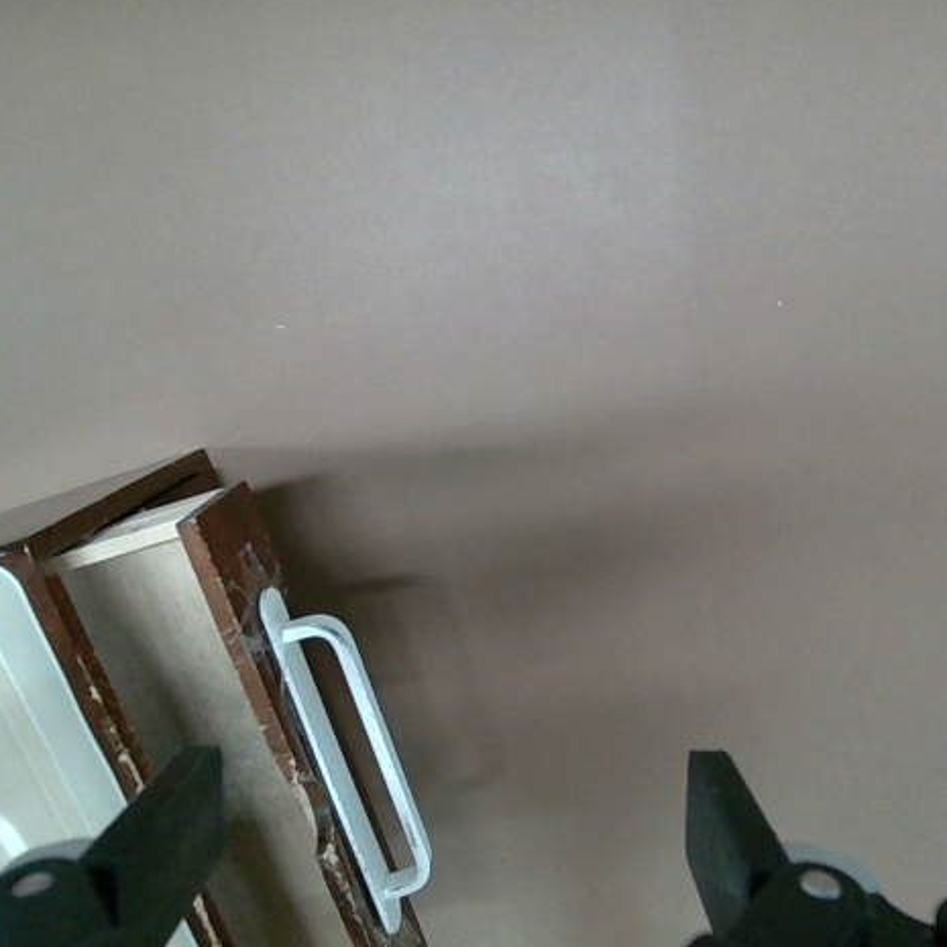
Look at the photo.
**Question:** Forward gap along the approach axis between gripper tips and the long white bar handle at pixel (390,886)? I need it in centimetres. Just the number.
**Answer:** 23.8

**Question:** Which way, and how far, should the hand shift sideways to be centered on the long white bar handle? I need it in centimetres. Just the number. Count left as positive.
**Answer:** 5.2

**Question:** How far vertically does the long white bar handle sit from the gripper's forward line, in the gripper's own frame? I need it in centimetres. Just the number. Count up as positive.
**Answer:** -22.1

